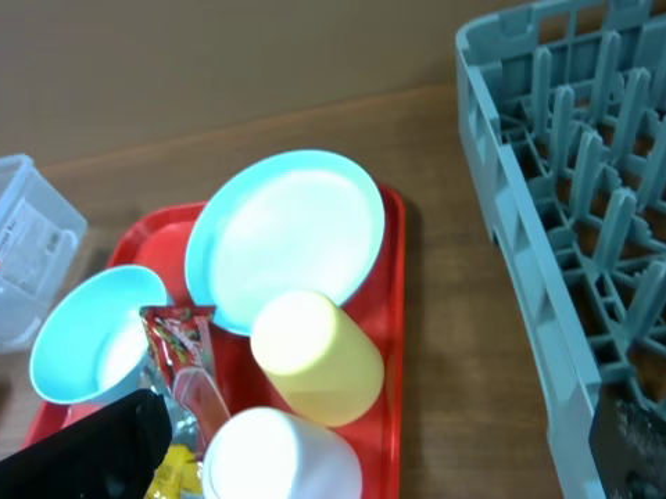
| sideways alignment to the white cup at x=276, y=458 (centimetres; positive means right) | -5.0 |
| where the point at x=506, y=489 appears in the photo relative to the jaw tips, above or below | below |
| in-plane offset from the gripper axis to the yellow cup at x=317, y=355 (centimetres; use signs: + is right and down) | [-3.4, 8.8] |
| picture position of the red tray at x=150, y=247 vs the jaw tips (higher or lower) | higher |
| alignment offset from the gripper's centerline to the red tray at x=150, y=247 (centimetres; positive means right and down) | [-23.5, 12.0] |
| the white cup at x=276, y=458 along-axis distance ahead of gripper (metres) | 0.087 |
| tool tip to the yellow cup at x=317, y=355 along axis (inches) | 5.2 |
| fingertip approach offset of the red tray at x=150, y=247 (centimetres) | 34.7 |
